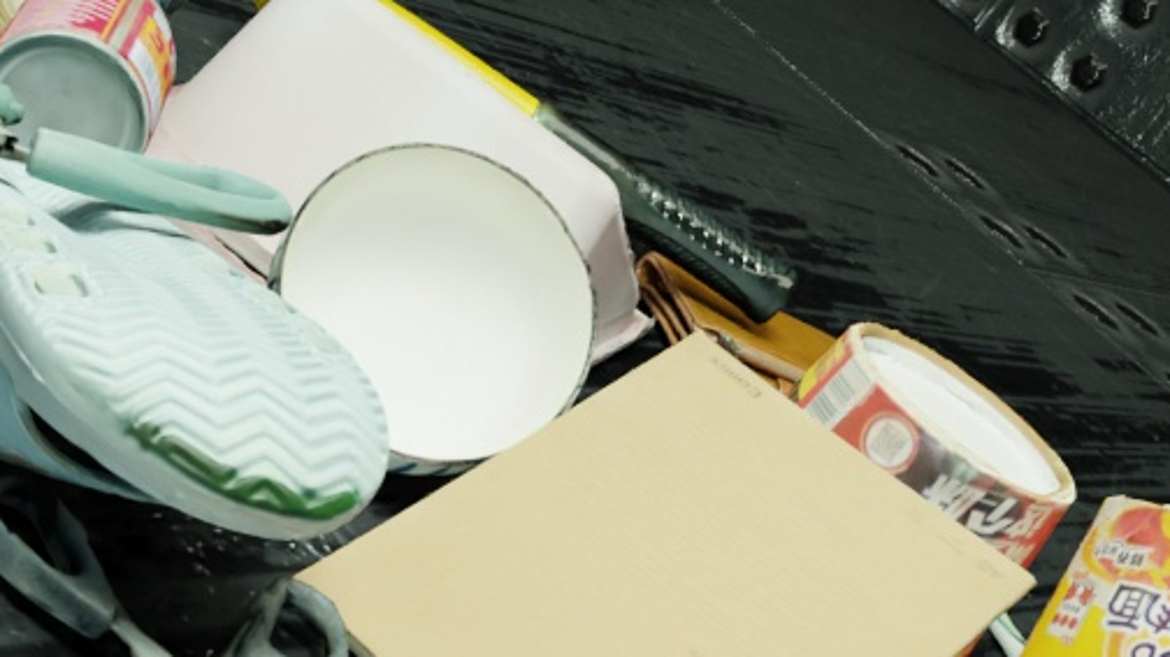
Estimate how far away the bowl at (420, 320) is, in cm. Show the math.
Opposite edges: (354, 157), (535, 431)
Real size ~ 11.7 cm
Size in pixels = sqrt((535 - 354)**2 + (431 - 157)**2) = 328 px
Focal length ~ 2130 px
Distance = focal length * real size / size in pixels = 2130 * 11.7 / 328 = 76.0 cm
